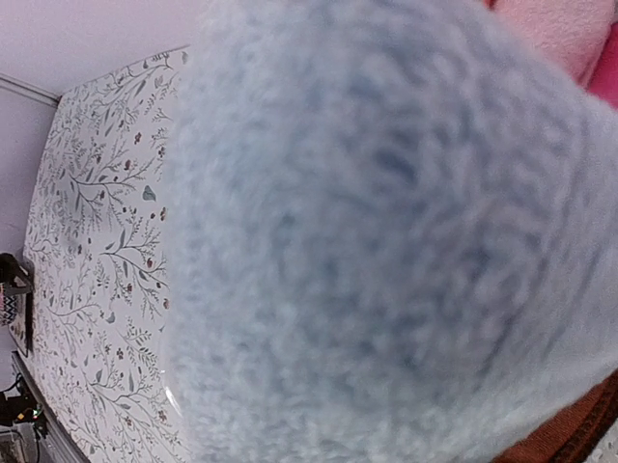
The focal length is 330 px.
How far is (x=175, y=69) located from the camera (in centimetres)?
38.8

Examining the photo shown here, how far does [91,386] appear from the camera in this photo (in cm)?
39.4

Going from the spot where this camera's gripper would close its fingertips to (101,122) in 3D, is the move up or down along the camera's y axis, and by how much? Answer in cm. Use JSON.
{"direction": "up", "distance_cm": 23.6}

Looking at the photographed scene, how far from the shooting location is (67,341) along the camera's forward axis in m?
0.444

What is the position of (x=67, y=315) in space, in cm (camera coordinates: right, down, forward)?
(-42.2, 15.0, 44.9)

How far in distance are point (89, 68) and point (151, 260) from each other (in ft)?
1.457

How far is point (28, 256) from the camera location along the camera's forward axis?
1.949ft

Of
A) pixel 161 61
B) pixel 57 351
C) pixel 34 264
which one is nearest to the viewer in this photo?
pixel 161 61

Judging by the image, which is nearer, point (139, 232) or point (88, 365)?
point (139, 232)

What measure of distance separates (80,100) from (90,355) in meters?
0.517

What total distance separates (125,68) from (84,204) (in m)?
0.249

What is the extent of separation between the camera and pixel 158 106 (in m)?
0.390

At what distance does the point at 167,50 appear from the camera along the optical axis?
40.9 cm

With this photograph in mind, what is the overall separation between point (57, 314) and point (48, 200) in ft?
0.836

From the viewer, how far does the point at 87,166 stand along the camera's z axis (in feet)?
1.542

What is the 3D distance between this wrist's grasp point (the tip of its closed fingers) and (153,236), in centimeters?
32.1

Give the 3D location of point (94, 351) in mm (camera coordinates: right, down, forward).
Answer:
(-323, 183, 396)

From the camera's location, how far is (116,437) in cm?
35.7

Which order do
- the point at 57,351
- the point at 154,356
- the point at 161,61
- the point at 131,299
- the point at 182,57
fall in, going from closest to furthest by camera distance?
1. the point at 154,356
2. the point at 131,299
3. the point at 182,57
4. the point at 161,61
5. the point at 57,351

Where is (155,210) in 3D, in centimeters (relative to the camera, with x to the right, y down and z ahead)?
(-18.1, -2.1, 35.7)

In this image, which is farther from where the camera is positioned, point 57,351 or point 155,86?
point 57,351

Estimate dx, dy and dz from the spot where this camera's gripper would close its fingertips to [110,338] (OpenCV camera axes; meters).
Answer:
(-0.274, 0.096, 0.282)

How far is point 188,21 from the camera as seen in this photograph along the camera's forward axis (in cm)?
33.0

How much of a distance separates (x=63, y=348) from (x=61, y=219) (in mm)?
241

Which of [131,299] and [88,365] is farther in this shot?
[88,365]

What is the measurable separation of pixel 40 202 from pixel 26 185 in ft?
0.437
